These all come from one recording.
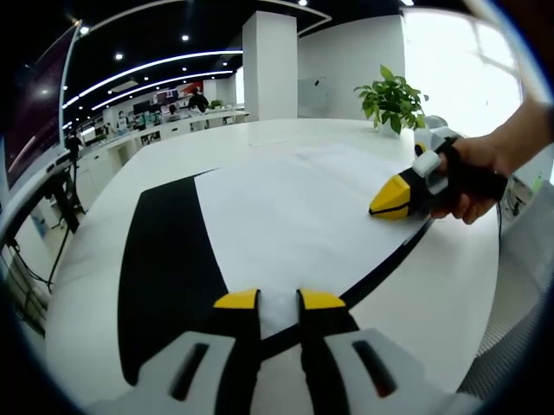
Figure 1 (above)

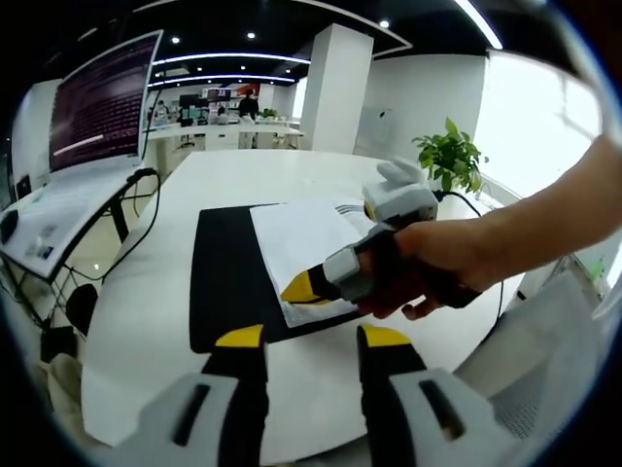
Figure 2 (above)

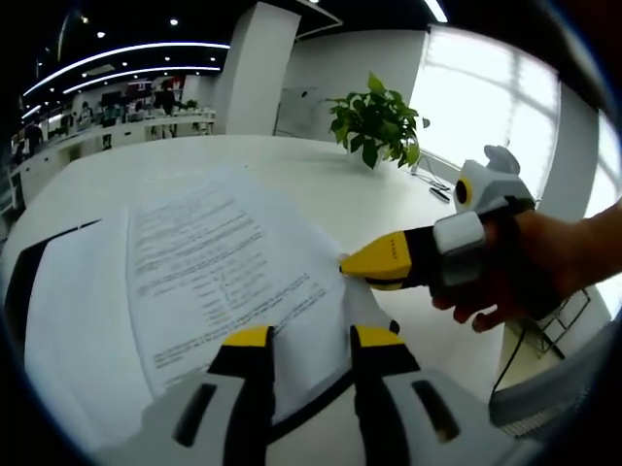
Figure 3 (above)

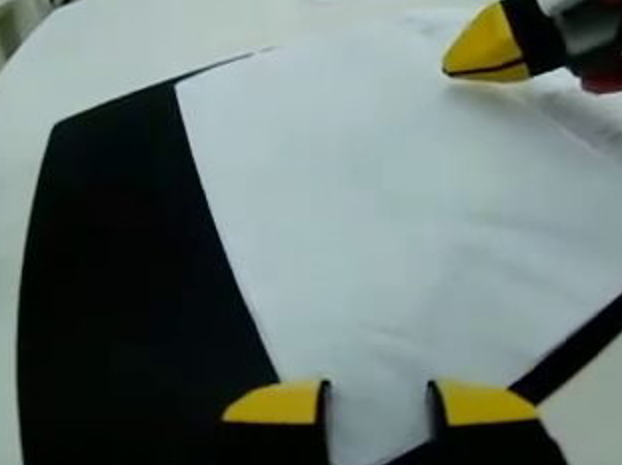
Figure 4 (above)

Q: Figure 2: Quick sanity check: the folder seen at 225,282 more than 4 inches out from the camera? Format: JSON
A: {"value": true}
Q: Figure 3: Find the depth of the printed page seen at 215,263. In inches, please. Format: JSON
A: {"value_in": 6.8}
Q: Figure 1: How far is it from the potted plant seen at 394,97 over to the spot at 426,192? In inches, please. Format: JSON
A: {"value_in": 31.4}
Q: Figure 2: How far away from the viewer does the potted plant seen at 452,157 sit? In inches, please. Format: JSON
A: {"value_in": 29.7}
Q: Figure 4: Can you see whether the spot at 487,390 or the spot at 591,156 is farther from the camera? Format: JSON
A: {"value": "spot at 591,156"}
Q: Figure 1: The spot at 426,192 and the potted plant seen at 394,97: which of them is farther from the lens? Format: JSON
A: {"value": "potted plant seen at 394,97"}
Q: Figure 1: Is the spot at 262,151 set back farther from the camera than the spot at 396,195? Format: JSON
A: {"value": true}
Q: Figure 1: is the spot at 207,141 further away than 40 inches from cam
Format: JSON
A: {"value": false}
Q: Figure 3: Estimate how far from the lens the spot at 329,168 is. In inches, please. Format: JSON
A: {"value_in": 23.5}
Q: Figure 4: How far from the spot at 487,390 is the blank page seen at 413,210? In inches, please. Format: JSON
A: {"value_in": 3.7}
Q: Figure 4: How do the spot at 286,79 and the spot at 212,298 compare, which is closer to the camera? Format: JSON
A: {"value": "spot at 212,298"}
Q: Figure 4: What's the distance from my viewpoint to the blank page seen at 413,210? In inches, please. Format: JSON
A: {"value_in": 6.9}
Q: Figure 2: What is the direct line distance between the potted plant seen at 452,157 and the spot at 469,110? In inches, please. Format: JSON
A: {"value_in": 80.3}
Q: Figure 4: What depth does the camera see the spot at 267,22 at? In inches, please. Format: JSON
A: {"value_in": 15.3}
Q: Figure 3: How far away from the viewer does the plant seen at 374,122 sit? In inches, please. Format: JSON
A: {"value_in": 24.1}
